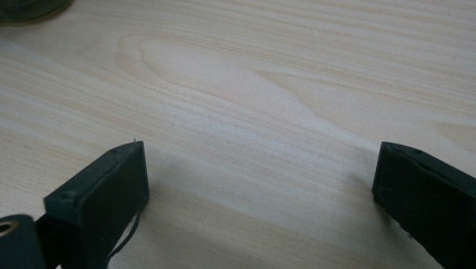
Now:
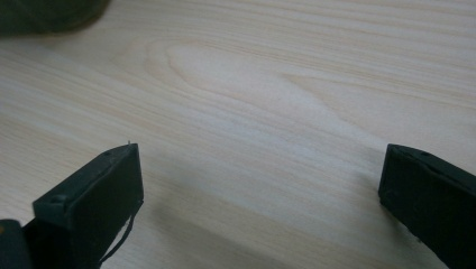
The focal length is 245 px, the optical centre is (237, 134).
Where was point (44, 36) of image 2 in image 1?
[1, 25]
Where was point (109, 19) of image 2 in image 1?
[78, 11]
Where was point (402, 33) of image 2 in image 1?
[371, 35]
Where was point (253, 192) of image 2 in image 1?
[228, 188]
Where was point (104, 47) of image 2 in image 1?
[72, 40]
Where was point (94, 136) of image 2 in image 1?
[58, 132]
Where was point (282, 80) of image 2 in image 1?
[258, 76]
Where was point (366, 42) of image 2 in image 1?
[339, 42]
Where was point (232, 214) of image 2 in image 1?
[208, 211]
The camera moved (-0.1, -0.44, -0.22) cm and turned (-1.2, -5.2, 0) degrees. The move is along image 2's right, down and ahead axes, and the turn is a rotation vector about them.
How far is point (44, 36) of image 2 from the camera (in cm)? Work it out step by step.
Match in image 1: (1, 25)
Lens distortion: small
Corrected for the turn = (1, 25) rotated by (1.2, 5.2, 0) degrees = (39, 28)
Disparity in y = 28 − 36 = -8 px, too small to triangulate
Depth ≈ 15.9 cm
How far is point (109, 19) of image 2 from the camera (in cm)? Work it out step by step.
Match in image 1: (78, 11)
Lens distortion: small
Corrected for the turn = (78, 11) rotated by (1.2, 5.2, 0) degrees = (106, 11)
Disparity in y = 11 − 19 = -8 px, too small to triangulate
Depth ≈ 16.1 cm
